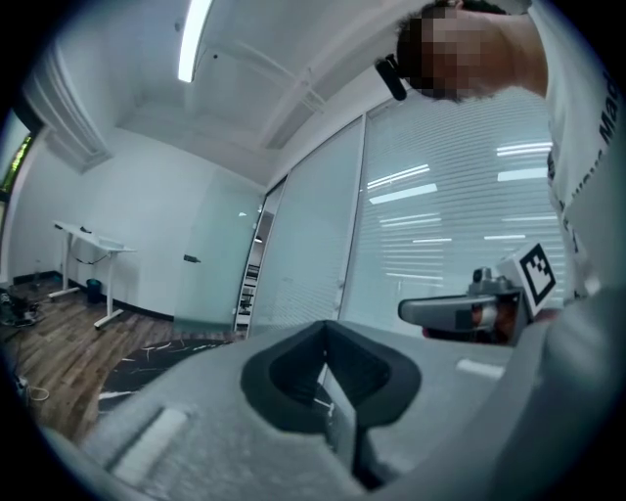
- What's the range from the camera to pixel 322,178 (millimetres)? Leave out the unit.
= 1029
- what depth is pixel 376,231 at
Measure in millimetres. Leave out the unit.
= 594
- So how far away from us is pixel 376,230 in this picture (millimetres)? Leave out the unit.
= 595
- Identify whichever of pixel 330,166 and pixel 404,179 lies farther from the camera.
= pixel 330,166
